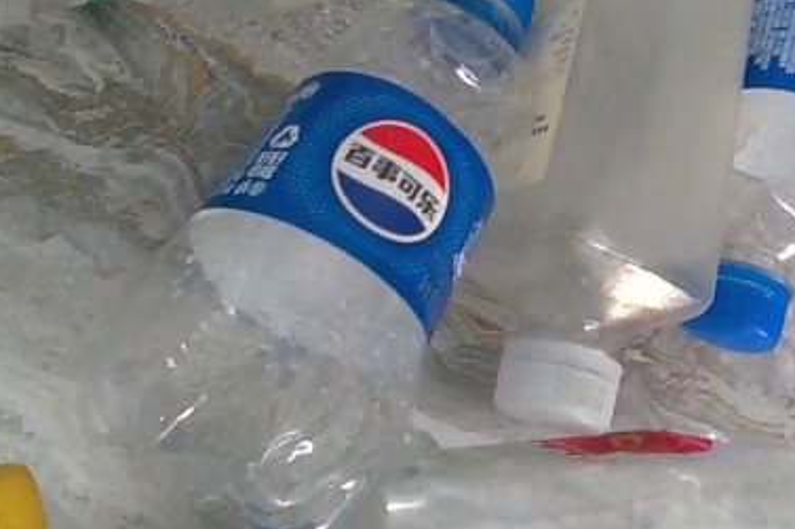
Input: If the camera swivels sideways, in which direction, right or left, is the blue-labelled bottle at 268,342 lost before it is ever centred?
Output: Right
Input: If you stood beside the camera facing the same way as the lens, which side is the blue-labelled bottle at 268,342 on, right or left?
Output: Left
